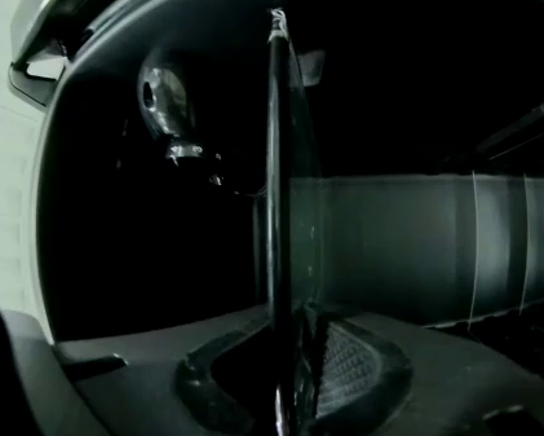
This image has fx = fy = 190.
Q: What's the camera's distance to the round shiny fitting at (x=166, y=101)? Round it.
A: 9 centimetres from the camera.
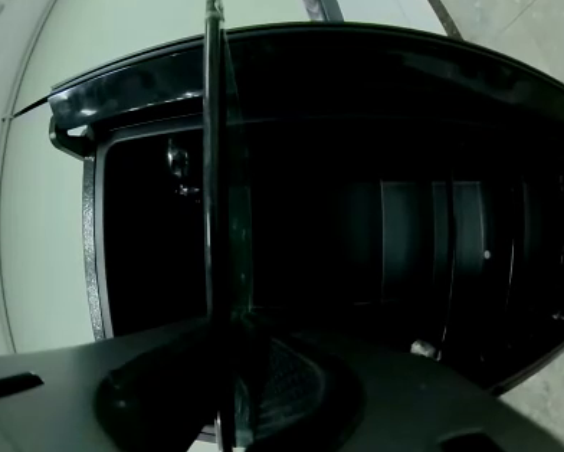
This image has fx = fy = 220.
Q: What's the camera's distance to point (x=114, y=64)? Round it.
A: 11 centimetres from the camera.
